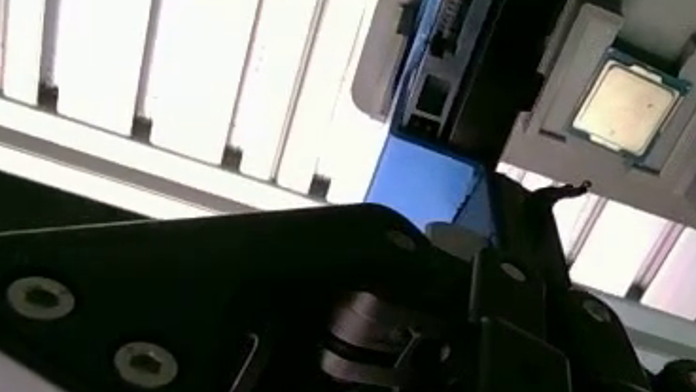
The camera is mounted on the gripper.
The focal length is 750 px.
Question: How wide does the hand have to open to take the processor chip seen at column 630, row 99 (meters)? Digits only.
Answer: 0.032

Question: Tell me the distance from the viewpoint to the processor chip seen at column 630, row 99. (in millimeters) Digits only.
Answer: 290

